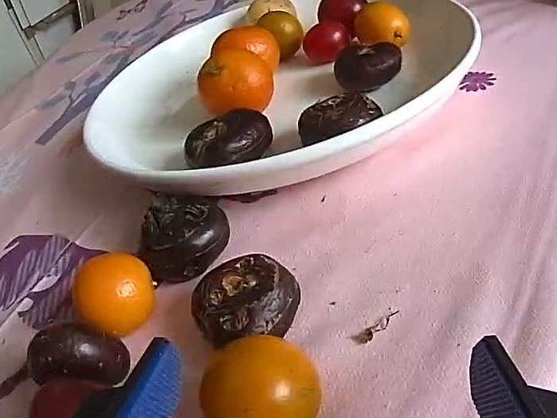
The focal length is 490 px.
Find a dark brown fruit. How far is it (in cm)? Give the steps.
Location: (251, 294)
Edge pixels: (191, 308), (300, 289)
Apparent span = √((300 - 191)² + (308 - 289)²) = 111 px
Physical span ≈ 4.2 cm
Depth = focal length · physical span / apparent span = 490 · 4.2 / 111 = 18.5 cm
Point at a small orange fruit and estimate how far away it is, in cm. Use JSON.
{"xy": [379, 21], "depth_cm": 30.4}
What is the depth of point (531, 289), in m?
0.169
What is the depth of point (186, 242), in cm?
20.6
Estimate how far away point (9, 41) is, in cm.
122.0
